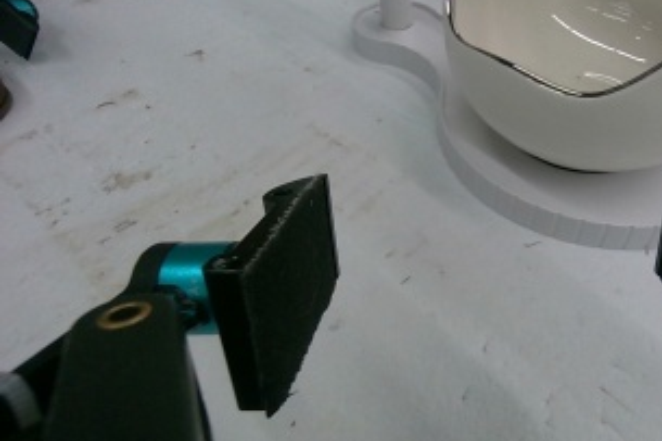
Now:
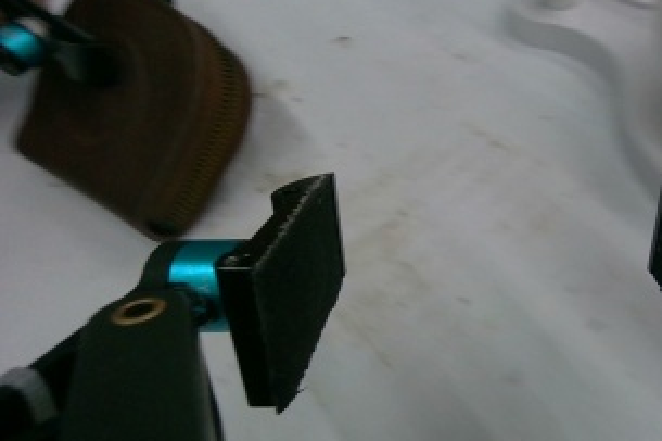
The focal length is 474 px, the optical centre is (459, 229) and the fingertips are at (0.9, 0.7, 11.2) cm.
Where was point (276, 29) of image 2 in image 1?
[128, 42]
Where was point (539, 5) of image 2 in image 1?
[378, 26]
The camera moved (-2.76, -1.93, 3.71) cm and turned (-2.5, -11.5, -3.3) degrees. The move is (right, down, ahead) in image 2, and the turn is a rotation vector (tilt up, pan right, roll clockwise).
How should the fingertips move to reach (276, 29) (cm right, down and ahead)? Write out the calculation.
In image 1: (128, 42)
Lens distortion: small, but the parallax is too slight for a reliable depth
Depth ≈ 29.6 cm
Right of the camera = (x - centre x) × depth / focal length = (276 - 459) × 29.6 / 474 = -11.4 cm
Down from the camera = (y - centre y) × depth / focal length = (29 - 229) × 29.6 / 474 = -12.5 cm
Offset = (right, down, depth) - fingertips = (-11.4, -12.5, 29.6) - (0.9, 0.7, 11.2) = (-12.3, -13.2, 18.4) cm
Between the fingers? no
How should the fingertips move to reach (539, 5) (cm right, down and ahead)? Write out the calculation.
In image 1: (378, 26)
Lens distortion: small
Without the rotation = (378, 26) rotated by (2.5, 11.5, 3.3) degrees = (486, 2)
Parallax in x = 486 - 539 = -53 px
Pixels from centre = 486 - 459 = 27 px
Depth = (focal length × move right - pixels from centre × move ahead) / parallax = (474 × (-2.76) - 27 × 3.71) / (-53) = (-1308.24 - 100.17) / (-53) = -1408.41 / (-53) = 26.6 cm
Right of the camera = (x - centre x) × depth / focal length = (539 - 459) × 26.6 / 474 = 4.5 cm
Down from the camera = (y - centre y) × depth / focal length = (5 - 229) × 26.6 / 474 = -12.6 cm
Offset = (right, down, depth) - fingertips = (4.5, -12.6, 26.6) - (0.9, 0.7, 11.2) = (3.6, -13.3, 15.4) cm
Between the fingers? no
